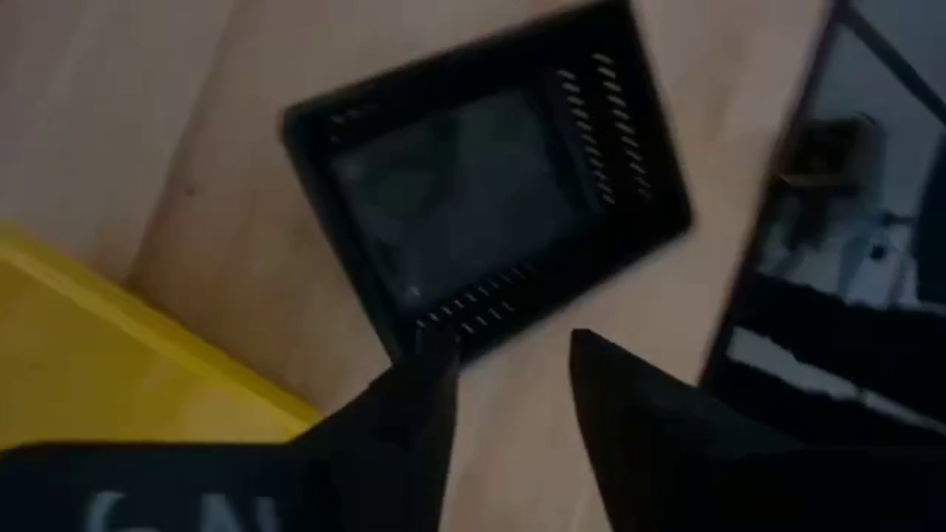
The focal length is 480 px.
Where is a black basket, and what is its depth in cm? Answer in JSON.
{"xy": [553, 79], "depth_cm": 26.0}
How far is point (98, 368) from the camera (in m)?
0.20
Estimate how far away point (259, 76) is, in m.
0.21
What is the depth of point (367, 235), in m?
0.24
